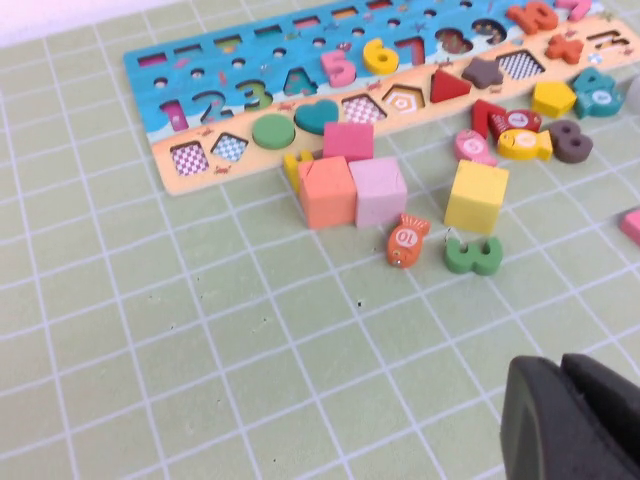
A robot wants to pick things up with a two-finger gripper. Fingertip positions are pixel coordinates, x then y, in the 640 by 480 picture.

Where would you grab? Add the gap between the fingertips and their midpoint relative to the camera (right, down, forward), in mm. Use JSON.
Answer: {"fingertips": [[434, 195], [512, 216]], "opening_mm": 57, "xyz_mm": [110, -29, 443]}

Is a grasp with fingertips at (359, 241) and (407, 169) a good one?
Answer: Yes

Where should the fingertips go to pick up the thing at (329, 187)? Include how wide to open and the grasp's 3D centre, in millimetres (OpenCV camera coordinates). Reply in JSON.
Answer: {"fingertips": [[291, 188], [412, 199]], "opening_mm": 90, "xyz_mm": [22, -38, 450]}

